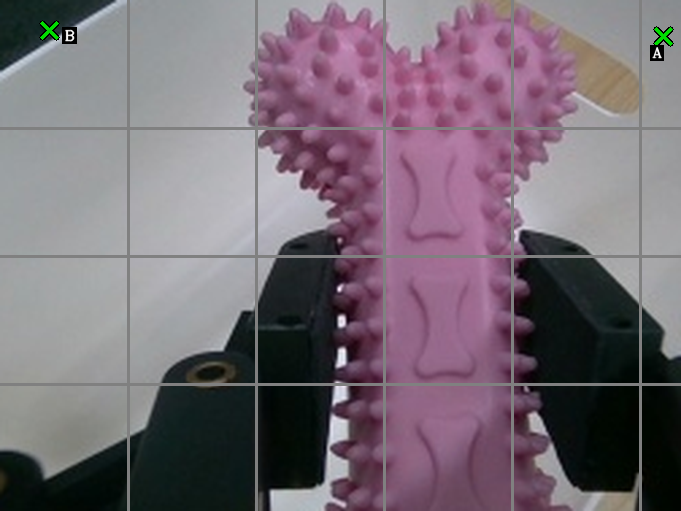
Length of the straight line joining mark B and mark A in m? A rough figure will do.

Around 1.39 m

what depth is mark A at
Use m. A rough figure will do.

Around 0.20 m

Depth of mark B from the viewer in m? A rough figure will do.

Around 1.30 m

